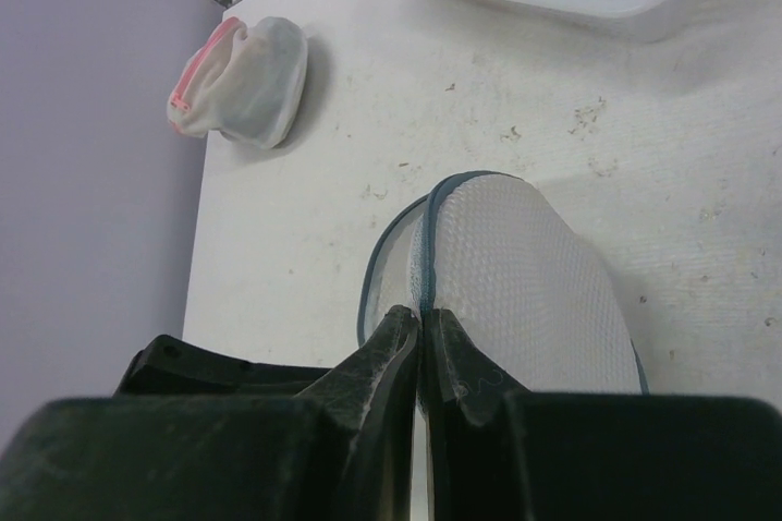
Please work out how wide the bag seen at (235, 95) is.
13.2 centimeters, roughly.

